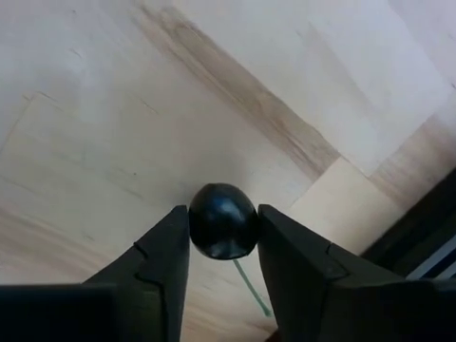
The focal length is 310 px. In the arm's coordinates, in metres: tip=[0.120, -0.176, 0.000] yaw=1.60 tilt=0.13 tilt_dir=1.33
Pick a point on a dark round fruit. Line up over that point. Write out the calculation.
Dark round fruit: pixel (221, 220)
Where the gripper would land: (230, 222)
Offset right in the picture ≈ -0.005 m
Offset up in the picture ≈ 0.006 m
Picture right, in the arm's axes = (cos(yaw), sin(yaw)) = (cos(1.60), sin(1.60)) = (-0.029, 1.000)
Picture up, in the arm's axes = (-sin(yaw), cos(yaw)) = (-1.000, -0.029)
Move = offset right × picture right + offset up × picture up = -0.005 × (-0.029, 1.000) + 0.006 × (-1.000, -0.029) = (-0.006, -0.005) m
Goal = tip + move = (0.120, -0.176) + (-0.006, -0.005) = (0.114, -0.181) m
Length of the move = √((-0.006)² + (-0.005)²) = 0.008 m
Already lined up (within 0.02 m)? 0.008 < 0.02, so yes
